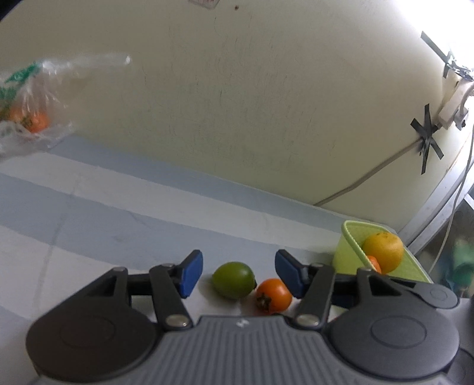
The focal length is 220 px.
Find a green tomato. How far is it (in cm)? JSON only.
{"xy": [234, 279], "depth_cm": 15.0}
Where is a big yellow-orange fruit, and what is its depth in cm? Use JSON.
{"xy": [383, 252], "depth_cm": 25.1}
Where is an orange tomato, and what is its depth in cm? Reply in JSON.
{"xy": [274, 295], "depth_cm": 15.2}
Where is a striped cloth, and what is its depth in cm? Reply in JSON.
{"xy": [118, 219], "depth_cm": 16.7}
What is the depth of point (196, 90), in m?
0.234
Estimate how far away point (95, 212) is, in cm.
15.8
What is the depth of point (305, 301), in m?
0.069
